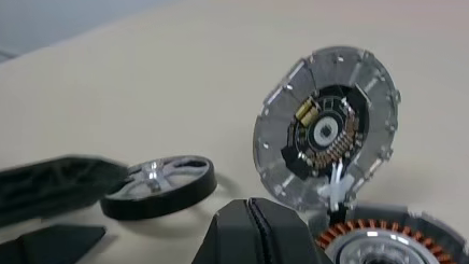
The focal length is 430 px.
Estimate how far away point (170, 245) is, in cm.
27.7
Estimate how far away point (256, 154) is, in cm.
21.6
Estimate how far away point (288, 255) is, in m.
0.070
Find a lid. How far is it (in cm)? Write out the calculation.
Pixel: (327, 123)
Endpoints: (268, 190), (383, 68)
Size in pixels = sqrt((383 - 268)^2 + (190 - 68)^2) = 168 px
Actual size: about 8.8 cm
Depth = focal length * actual size / size in pixels = 430 * 8.8 / 168 = 22.5 cm
